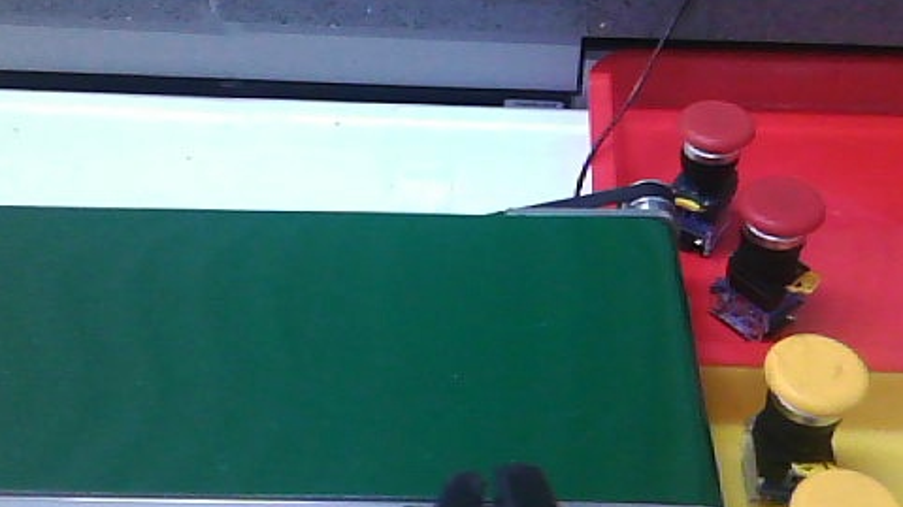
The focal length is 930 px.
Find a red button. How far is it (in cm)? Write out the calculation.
Position in the image: (715, 127)
Edges: (681, 127), (755, 127)
Size in the image = 755 − 681 = 74 px
Physical size ≈ 3.5 cm
Distance = focal length × physical size / size in the image = 930 × 3.5 / 74 = 44.0 cm
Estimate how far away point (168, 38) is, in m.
0.583
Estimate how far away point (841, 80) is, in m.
0.569
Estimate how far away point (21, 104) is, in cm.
60.3
